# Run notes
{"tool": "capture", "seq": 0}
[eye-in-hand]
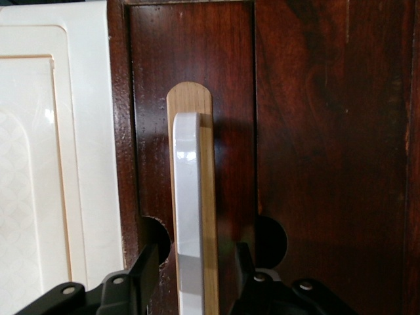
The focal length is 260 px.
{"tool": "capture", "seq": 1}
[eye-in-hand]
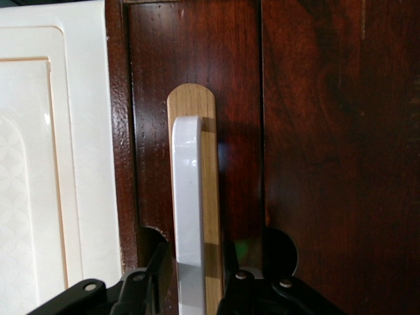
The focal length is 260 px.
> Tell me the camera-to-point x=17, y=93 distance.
roughly 0.166 metres
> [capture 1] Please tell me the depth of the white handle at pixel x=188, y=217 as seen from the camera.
roughly 0.131 metres
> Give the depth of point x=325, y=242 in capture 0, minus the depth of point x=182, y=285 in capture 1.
0.036 metres
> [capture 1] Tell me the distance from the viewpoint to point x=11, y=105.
roughly 0.167 metres
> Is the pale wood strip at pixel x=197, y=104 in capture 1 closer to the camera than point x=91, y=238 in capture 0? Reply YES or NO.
YES
